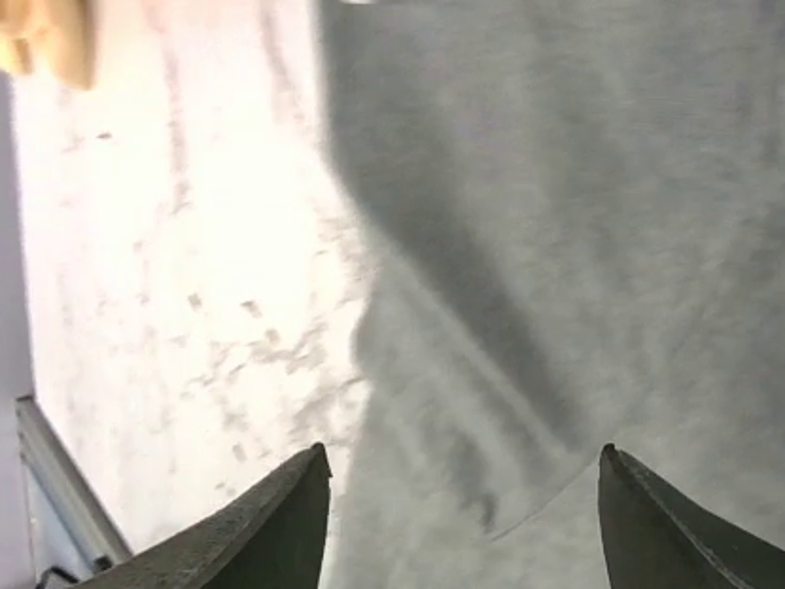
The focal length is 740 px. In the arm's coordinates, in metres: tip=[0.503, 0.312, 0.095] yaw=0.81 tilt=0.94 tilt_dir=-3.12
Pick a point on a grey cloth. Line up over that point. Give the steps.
Grey cloth: pixel (715, 188)
Spot straight below the gripper: (661, 387)
Offset right in the image ≈ 0.013 m
Offset up in the image ≈ 0.054 m
Image right, in the arm's axes = (cos(yaw), sin(yaw)) = (cos(0.81), sin(0.81)) = (0.689, 0.724)
Image up, in the arm's axes = (-sin(yaw), cos(yaw)) = (-0.724, 0.689)
Move = offset right × image right + offset up × image up = 0.013 × (0.689, 0.724) + 0.054 × (-0.724, 0.689) = (-0.030, 0.047) m
Target = tip + move = (0.503, 0.312) + (-0.030, 0.047) = (0.473, 0.359) m
Distance to move = √((-0.030)² + 0.047²) = 0.056 m
Lined up before the move (within 0.02 m)? 0.056 ≥ 0.02, so no
